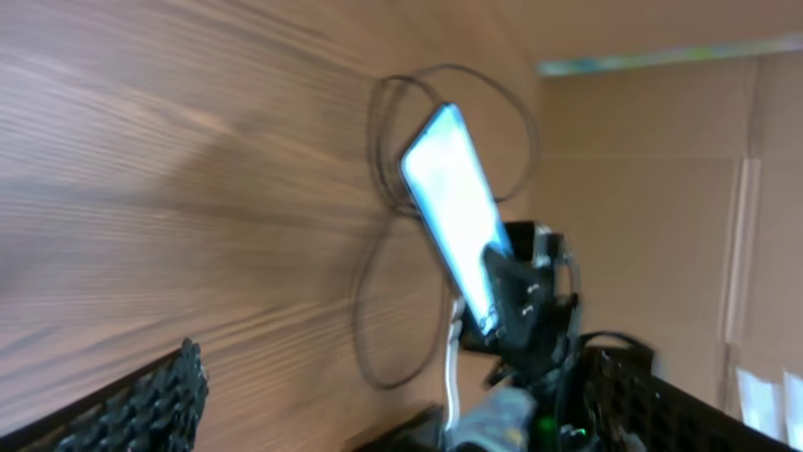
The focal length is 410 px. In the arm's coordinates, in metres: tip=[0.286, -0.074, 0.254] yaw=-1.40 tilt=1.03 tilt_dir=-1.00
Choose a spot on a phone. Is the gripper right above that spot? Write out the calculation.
Phone: at (444, 180)
Spot straight below the gripper: (21, 249)
Offset right in the image ≈ 0.161 m
Offset up in the image ≈ 0.044 m
Image right, in the arm's axes = (cos(yaw), sin(yaw)) = (cos(-1.40), sin(-1.40)) = (0.170, -0.985)
Image up, in the arm's axes = (-sin(yaw), cos(yaw)) = (0.985, 0.170)
Move = offset right * image right + offset up * image up = 0.161 * (0.170, -0.985) + 0.044 * (0.985, 0.170) = (0.071, -0.151) m
Target = tip + move = (0.286, -0.074) + (0.071, -0.151) = (0.357, -0.225) m
Distance to move = sqrt(0.071^2 + (-0.151)^2) = 0.167 m
Lined up (within 0.02 m)? 0.167 >= 0.02, so no
